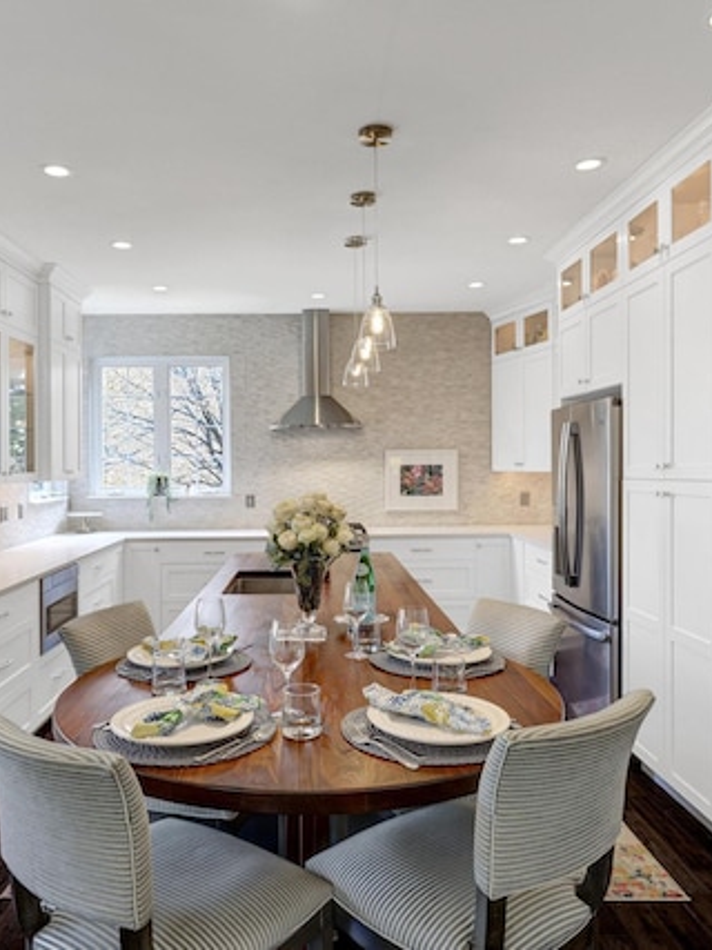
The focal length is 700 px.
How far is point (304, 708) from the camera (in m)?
1.605
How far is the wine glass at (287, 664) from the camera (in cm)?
178.4
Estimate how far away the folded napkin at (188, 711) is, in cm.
160.7
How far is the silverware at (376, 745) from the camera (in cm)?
149.9
